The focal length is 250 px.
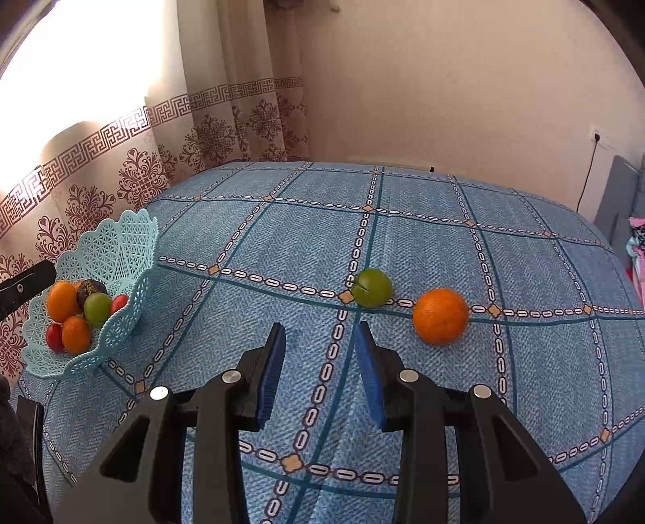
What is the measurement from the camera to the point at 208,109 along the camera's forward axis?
49.0 cm

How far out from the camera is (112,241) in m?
0.23

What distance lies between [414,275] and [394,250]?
0.109 ft

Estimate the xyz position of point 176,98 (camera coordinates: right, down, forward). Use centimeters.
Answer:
(-30.6, -35.7, 37.3)

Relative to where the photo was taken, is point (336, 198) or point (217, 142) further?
point (217, 142)

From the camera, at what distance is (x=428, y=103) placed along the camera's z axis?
0.80 meters

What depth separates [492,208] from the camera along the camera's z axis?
0.28 m

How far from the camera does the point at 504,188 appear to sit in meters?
0.33

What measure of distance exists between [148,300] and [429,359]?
0.821 ft

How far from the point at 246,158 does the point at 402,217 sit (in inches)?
22.36

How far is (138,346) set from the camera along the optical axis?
0.16 meters

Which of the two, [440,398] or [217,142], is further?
[217,142]

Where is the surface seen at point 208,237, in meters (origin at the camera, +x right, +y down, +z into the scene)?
(-0.125, -0.032, 0.259)

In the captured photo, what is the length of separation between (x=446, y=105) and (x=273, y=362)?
1130 mm

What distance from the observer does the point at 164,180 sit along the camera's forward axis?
1.314 feet

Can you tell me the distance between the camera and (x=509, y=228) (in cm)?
24.3

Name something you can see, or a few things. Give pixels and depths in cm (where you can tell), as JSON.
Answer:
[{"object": "plain plastered wall", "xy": [444, 89], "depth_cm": 73.4}, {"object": "green fruit", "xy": [372, 287], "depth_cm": 17.3}, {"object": "table", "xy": [403, 250], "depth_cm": 22.4}, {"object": "blue checked cloth", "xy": [524, 363]}, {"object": "cable", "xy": [587, 177]}, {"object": "socket", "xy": [598, 138]}]

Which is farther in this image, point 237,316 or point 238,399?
point 237,316
